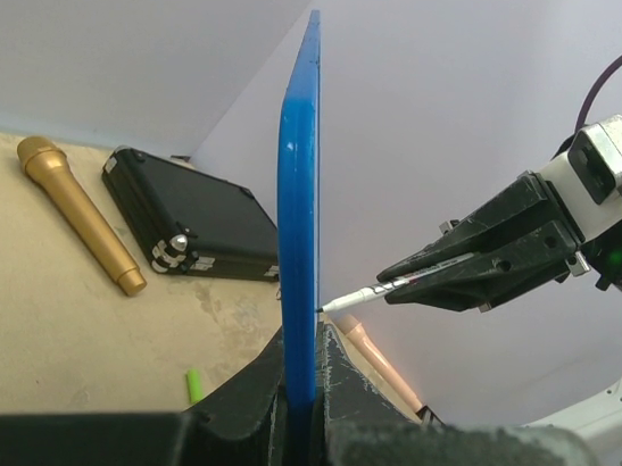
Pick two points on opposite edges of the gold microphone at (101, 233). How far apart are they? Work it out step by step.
Real size ≈ 23.3 cm
Opposite edges: (24, 138), (144, 285)
Size in the image = sqrt((144 - 24)^2 + (285 - 138)^2) = 190 px
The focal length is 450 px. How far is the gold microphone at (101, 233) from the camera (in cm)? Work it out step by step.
Depth = focal length * real size / size in the image = 450 * 23.3 / 190 = 55.2 cm
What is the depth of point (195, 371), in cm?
49.6
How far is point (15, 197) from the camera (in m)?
0.496
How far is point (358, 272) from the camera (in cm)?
90.0
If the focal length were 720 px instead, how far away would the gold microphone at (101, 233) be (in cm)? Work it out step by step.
Depth = focal length * real size / size in the image = 720 * 23.3 / 190 = 88.3 cm
